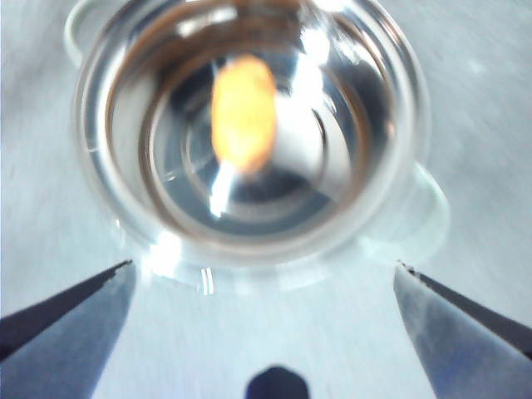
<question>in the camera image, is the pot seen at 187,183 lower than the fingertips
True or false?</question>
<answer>False.</answer>
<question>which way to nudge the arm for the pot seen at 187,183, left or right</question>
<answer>Left.</answer>
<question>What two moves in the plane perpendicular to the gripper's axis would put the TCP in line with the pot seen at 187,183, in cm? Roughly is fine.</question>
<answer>Left by 8 cm and down by 4 cm.</answer>
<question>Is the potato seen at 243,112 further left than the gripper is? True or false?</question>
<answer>True.</answer>
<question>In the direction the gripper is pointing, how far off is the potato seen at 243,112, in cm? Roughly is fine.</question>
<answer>17 cm.</answer>
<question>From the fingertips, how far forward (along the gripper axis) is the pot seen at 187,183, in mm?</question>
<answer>208 mm.</answer>
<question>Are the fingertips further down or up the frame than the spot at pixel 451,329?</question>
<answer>Up.</answer>
